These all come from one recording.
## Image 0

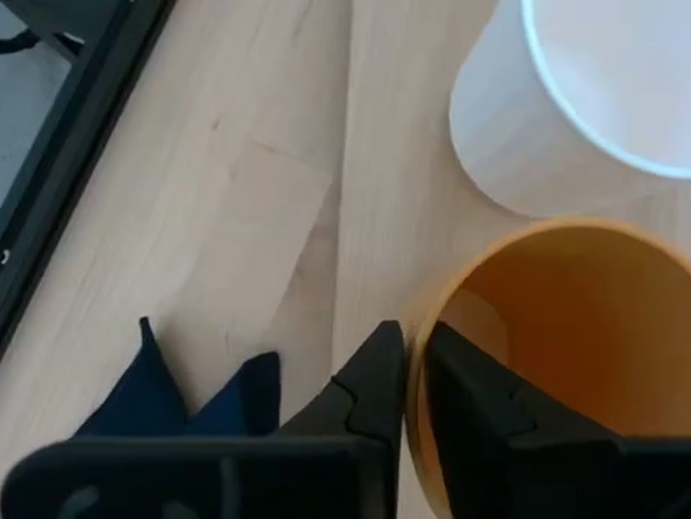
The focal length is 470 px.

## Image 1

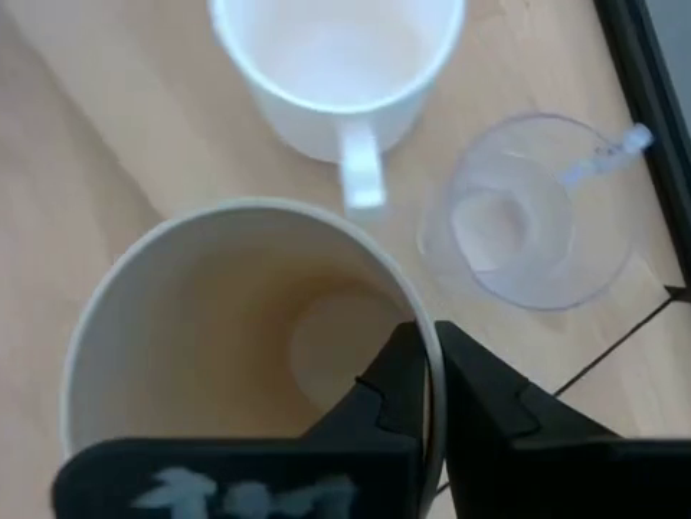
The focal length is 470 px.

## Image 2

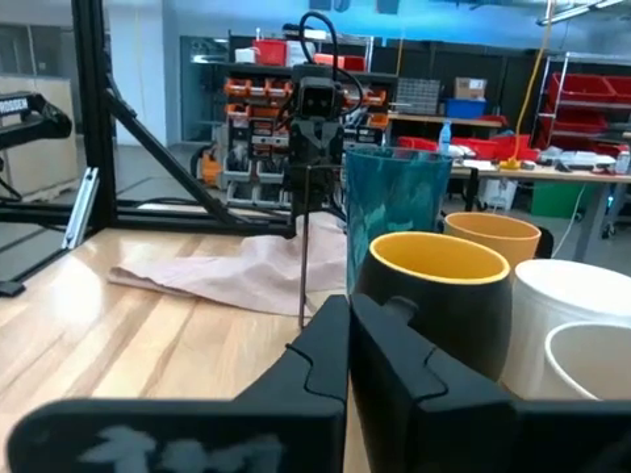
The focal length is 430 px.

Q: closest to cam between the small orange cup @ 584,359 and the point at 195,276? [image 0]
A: the small orange cup @ 584,359
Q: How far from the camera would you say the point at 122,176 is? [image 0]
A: ~9.4 in
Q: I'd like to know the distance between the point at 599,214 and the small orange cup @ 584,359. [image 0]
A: ~3.4 in
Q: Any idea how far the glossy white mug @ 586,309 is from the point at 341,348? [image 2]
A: ~9.2 in
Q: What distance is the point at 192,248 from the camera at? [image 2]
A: ~26.5 in
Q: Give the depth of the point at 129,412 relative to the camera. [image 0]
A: ~8.2 in
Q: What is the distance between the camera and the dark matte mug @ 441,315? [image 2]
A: ~9.1 in
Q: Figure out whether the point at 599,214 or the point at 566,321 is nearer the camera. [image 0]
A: the point at 566,321
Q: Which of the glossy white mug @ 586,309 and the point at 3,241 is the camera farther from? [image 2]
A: the point at 3,241
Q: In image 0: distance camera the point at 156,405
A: ~8.3 in
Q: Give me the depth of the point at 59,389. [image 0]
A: ~9.1 in
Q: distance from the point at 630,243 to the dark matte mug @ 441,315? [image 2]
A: ~170.9 in
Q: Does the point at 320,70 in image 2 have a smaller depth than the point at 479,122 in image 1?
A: no
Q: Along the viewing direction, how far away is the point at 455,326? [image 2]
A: ~9.2 in
